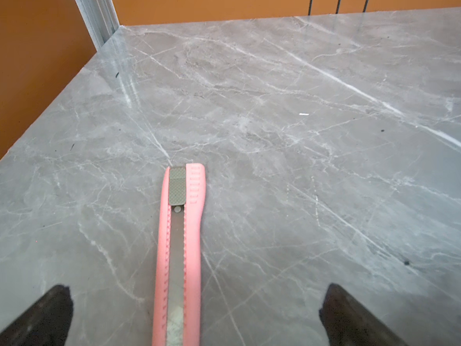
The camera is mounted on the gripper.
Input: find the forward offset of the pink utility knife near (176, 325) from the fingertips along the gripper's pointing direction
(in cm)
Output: 3.1
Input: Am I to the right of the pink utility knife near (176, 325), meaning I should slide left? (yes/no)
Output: Yes
